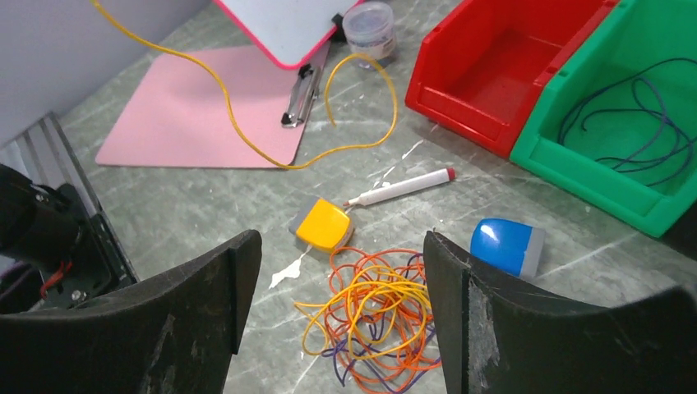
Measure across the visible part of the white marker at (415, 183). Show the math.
Actual span ≈ 11.2 cm
Edges: (344, 205), (455, 172)
Apparent span = √((455 - 344)² + (205 - 172)²) = 116 px
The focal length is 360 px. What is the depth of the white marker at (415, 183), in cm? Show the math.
Distance from the camera = focal length · actual span / apparent span = 360 · 11.2 / 116 = 34.8 cm
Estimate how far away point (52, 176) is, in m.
0.504
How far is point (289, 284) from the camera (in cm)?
33.7
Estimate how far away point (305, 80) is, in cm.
45.7
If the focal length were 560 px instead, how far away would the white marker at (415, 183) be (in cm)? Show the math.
Distance from the camera = focal length · actual span / apparent span = 560 · 11.2 / 116 = 54.1 cm
